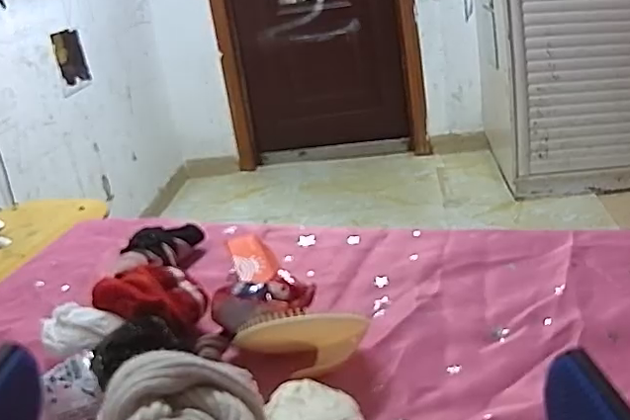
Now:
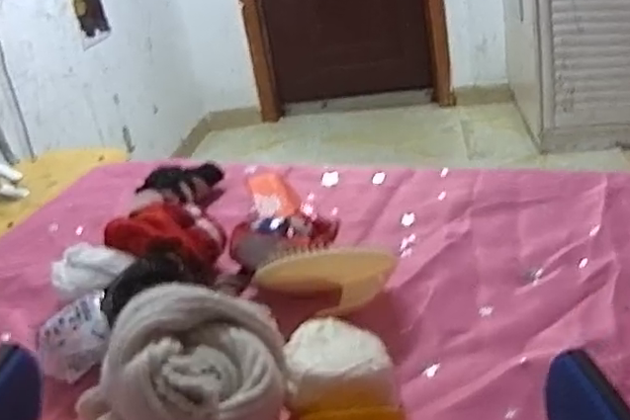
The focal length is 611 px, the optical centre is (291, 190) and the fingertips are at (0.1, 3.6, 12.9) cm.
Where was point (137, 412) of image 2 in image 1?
out of view
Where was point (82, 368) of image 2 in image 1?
out of view
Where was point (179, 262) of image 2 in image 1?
[163, 324]
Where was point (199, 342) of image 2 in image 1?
[186, 405]
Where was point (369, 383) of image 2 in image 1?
out of view
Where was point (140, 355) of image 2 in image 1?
[133, 418]
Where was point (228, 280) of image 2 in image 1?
[210, 341]
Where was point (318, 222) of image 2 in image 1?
[296, 286]
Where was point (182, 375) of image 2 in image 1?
out of view
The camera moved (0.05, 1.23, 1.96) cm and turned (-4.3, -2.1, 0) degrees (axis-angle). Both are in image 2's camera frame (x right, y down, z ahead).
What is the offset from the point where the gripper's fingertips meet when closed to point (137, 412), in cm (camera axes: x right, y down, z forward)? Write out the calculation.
Match in image 1: out of view, so can't triangulate
Depth by eye ≈ 19.5 cm
Right of the camera ≈ -5.3 cm
Down from the camera ≈ 7.6 cm
Offset = (right, down, depth) − fingertips = (-5.3, 7.6, 19.5) − (0.1, 3.6, 12.9) = (-5.4, 4.0, 6.6) cm
Would closing now pinch that exact spot? no
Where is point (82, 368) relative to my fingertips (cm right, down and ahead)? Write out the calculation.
Match in image 1: out of view, so can't triangulate
Depth by eye ≈ 28.2 cm
Right of the camera ≈ -10.4 cm
Down from the camera ≈ 8.9 cm
Offset = (right, down, depth) − fingertips = (-10.4, 8.9, 28.2) − (0.1, 3.6, 12.9) = (-10.5, 5.3, 15.3) cm
Would closing now pinch that exact spot? no
